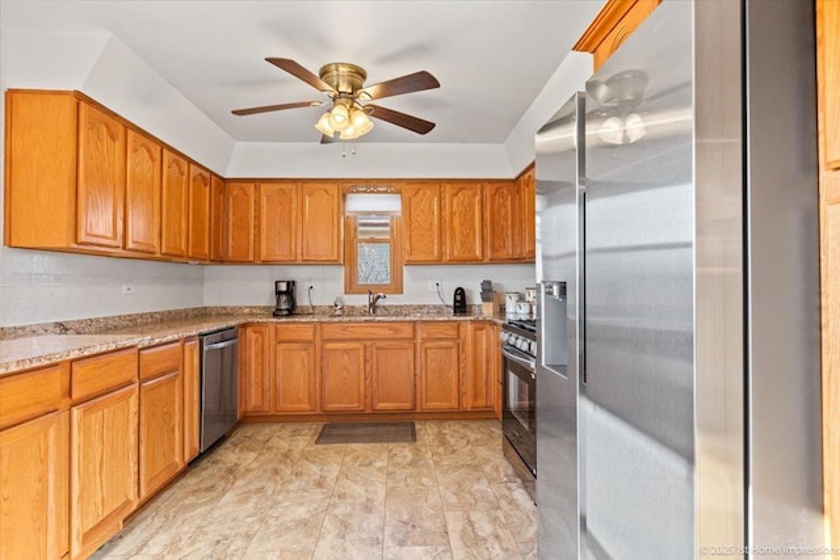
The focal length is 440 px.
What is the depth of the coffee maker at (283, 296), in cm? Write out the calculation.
Endpoints: (284, 279), (284, 316)
Actual size ≈ 36.1 cm
Size in the image = 316 − 279 = 37 px
Depth = focal length × actual size / size in the image = 440 × 36.1 / 37 = 429.3 cm
